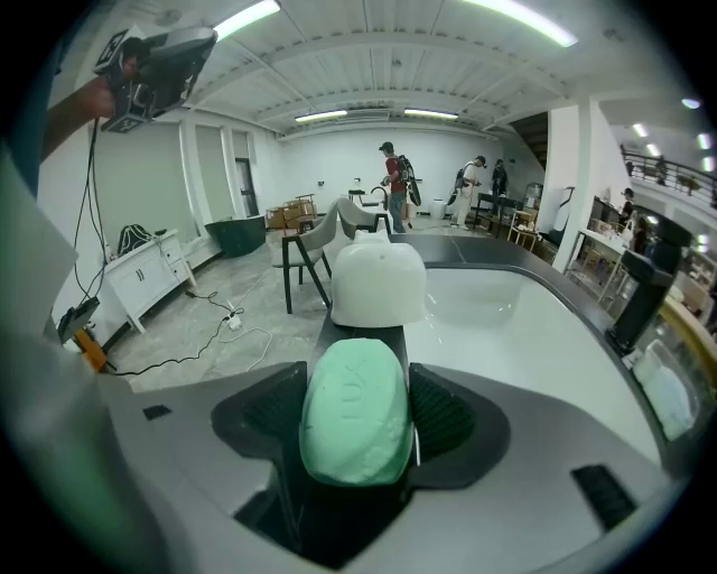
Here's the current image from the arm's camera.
Prompt: Is the separation between the white soap dish @ (379, 280) and the camera under 6.2 cm? Reply YES or NO.
Response: NO

Prompt: Is the separation between the dark counter @ (471, 252) and the camera under 20 cm? Reply YES or NO.
Response: NO

Prompt: Is the separation between point (264, 214) and the camera under 900 cm? Reply YES or NO.
Response: YES

Prompt: Is the separation between point (374, 174) and the camera under 900 cm? Reply YES or NO.
Response: YES

Prompt: Is the separation between point (243, 290) and the camera under 70 cm? Reply YES or NO.
Response: NO

Prompt: Is the separation between point (294, 253) and the camera under 91 cm? Reply YES or NO.
Response: NO

Prompt: How much distance separates the camera from point (236, 326)?
Response: Roughly 116 cm

Prompt: From the camera, how far is point (409, 237)?
Response: Roughly 43 cm

